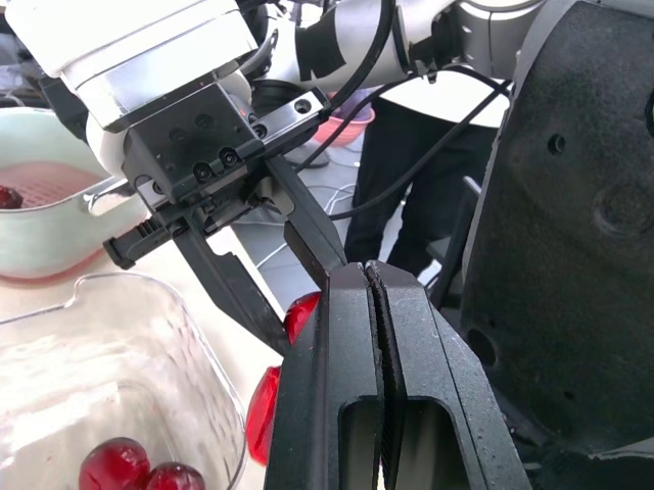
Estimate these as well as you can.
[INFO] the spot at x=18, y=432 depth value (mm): 219
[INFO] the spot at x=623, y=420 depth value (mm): 222
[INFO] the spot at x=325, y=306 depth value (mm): 73
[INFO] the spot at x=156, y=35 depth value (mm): 105
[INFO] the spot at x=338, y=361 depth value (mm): 61
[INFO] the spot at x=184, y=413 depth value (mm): 249
